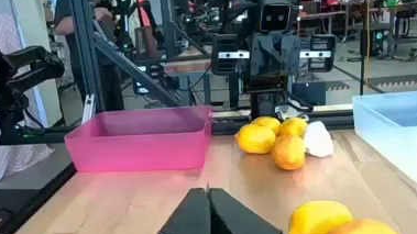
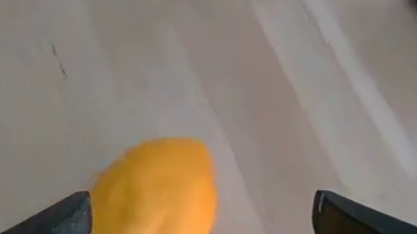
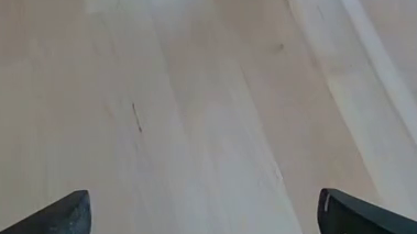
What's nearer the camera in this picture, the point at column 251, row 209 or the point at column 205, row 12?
the point at column 251, row 209

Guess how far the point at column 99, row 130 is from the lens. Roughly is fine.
22 centimeters

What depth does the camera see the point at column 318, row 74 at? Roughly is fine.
24 centimeters

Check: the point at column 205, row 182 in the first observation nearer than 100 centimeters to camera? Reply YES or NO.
YES

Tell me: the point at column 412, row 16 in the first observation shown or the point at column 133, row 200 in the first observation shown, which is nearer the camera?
the point at column 133, row 200 in the first observation shown

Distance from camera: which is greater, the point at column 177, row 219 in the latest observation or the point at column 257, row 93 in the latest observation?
the point at column 257, row 93 in the latest observation

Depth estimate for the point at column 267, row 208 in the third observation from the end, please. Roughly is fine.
44 centimeters

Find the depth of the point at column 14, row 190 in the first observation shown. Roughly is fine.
53 centimeters

